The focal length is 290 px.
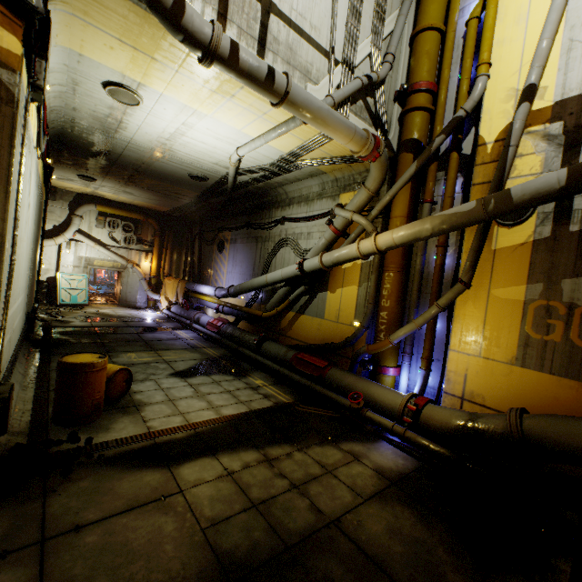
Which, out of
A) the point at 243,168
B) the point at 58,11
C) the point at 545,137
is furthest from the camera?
the point at 243,168

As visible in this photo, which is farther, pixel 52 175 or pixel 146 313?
pixel 146 313

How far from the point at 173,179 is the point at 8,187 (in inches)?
410

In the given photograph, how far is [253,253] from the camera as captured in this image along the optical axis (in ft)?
47.8

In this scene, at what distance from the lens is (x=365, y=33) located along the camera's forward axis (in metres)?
7.54

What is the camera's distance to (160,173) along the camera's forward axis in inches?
499

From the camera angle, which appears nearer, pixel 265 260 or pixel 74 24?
pixel 74 24

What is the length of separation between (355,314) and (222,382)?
4602 mm

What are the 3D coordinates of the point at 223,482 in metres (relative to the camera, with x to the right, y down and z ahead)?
(-1.02, 2.89, 4.39)

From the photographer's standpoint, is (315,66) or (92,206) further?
(92,206)

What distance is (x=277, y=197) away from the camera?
43.4ft

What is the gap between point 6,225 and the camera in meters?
3.82

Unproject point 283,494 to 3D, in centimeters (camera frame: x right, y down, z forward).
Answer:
(-11, 300, 430)

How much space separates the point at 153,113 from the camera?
7.77 metres

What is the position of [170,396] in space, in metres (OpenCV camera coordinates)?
(-2.96, 2.58, 7.14)

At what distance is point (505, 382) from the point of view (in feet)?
20.5

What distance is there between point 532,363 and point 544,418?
1378 millimetres

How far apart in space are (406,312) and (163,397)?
6.94 meters

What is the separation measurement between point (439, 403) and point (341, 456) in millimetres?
3630

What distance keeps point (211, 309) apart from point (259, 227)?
6494 millimetres

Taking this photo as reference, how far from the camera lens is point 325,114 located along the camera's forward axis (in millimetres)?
6191

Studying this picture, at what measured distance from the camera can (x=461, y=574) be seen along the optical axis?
11.1ft

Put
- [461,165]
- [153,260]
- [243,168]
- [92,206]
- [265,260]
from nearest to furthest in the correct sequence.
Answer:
[461,165] → [243,168] → [265,260] → [92,206] → [153,260]
